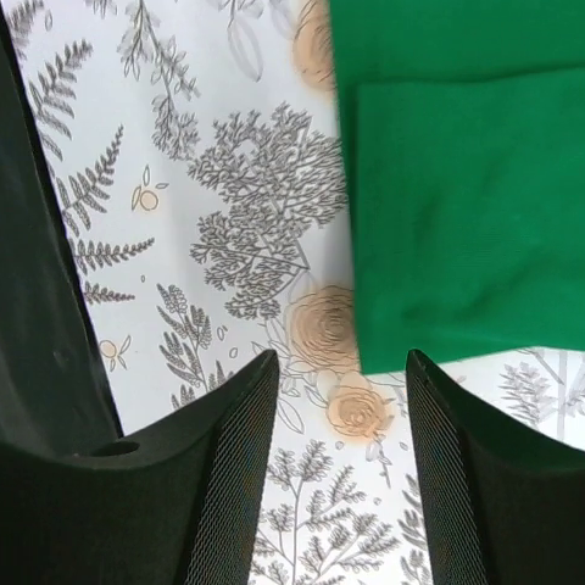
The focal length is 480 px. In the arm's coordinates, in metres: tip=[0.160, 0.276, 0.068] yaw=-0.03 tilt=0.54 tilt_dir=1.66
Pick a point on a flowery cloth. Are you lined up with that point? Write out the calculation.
Flowery cloth: at (183, 112)
Going straight down, the gripper lands at: (349, 314)
Error right in the image ≈ -0.061 m
Error up in the image ≈ 0.073 m
Image right, in the arm's axes = (cos(yaw), sin(yaw)) = (cos(-0.03), sin(-0.03)) = (1.000, -0.030)
Image up, in the arm's axes = (-sin(yaw), cos(yaw)) = (0.030, 1.000)
Move = error right · image right + error up · image up = -0.061 · (1.000, -0.030) + 0.073 · (0.030, 1.000) = (-0.059, 0.075) m
Goal = tip + move = (0.160, 0.276) + (-0.059, 0.075) = (0.101, 0.351) m
Length of the move = √((-0.059)² + 0.075²) = 0.095 m
Lined up (within 0.02 m)? 0.095 ≥ 0.02, so no
